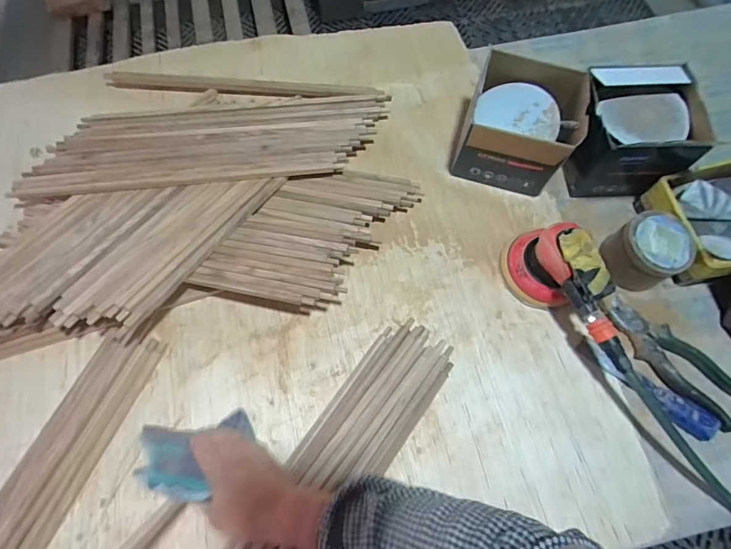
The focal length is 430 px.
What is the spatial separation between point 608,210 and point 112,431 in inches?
28.19

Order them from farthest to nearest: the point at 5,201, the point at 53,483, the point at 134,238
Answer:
the point at 5,201, the point at 134,238, the point at 53,483

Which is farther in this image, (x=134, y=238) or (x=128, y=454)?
(x=134, y=238)

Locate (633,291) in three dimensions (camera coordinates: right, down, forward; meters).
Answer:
(0.355, 0.023, 0.573)

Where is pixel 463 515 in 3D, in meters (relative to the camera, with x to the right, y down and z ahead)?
(0.073, 0.180, 0.323)

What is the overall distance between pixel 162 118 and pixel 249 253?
263 millimetres

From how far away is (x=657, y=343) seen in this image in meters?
0.521

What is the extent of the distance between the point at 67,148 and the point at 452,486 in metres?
0.663

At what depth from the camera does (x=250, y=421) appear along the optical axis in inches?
19.87

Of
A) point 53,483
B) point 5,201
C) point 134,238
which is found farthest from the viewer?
point 5,201

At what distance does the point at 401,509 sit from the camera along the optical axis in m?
0.341

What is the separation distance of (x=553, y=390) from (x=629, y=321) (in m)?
0.133

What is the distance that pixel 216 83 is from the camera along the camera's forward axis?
68.2cm

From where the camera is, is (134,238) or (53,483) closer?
(53,483)

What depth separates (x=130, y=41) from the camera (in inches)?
59.19

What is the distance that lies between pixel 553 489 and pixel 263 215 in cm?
47.0

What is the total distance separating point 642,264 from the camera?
0.519 meters

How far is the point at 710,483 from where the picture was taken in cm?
45.6

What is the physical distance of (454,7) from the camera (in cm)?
168.5

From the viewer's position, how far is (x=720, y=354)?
0.524 m

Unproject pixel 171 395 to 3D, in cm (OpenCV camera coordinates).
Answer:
(-23.1, 14.4, 51.3)

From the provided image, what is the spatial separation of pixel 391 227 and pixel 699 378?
413 millimetres
